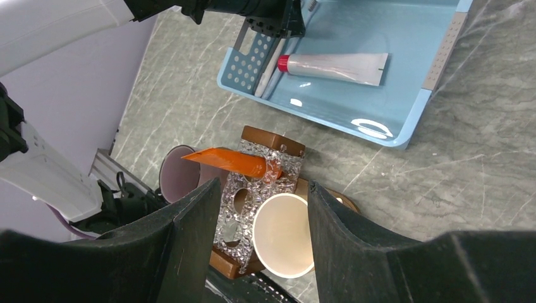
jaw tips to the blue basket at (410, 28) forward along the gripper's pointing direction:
27.6 cm
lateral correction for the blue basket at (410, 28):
right
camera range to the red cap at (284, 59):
43.1 cm
